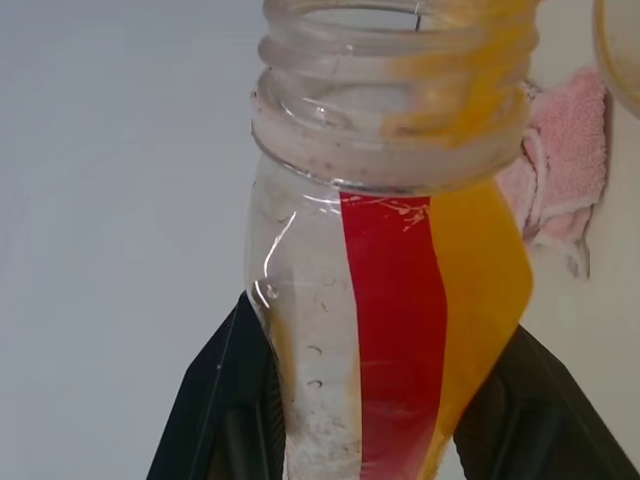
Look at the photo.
From the spot at pixel <296, 357>, how far is the spot at pixel <581, 237>, in m? Use a full sentence.
Answer:
A straight line from the spot at pixel <296, 357> to the spot at pixel <581, 237> would be 0.325 meters long.
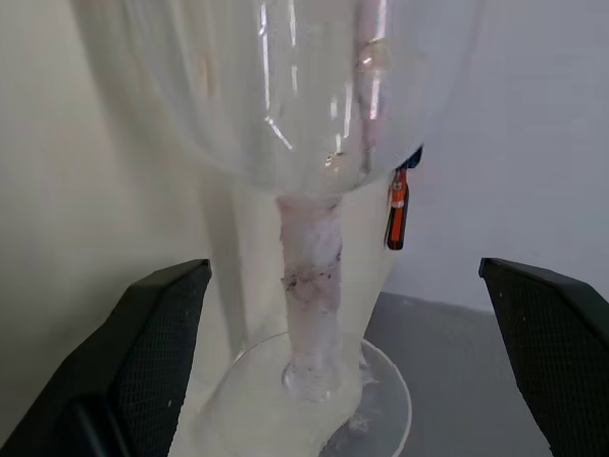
From the spot at pixel <235, 268>, how far is the spot at pixel <174, 383>, in m? Use a full sentence.
Answer:
A straight line from the spot at pixel <235, 268> to the spot at pixel <174, 383> would be 0.060 meters long.
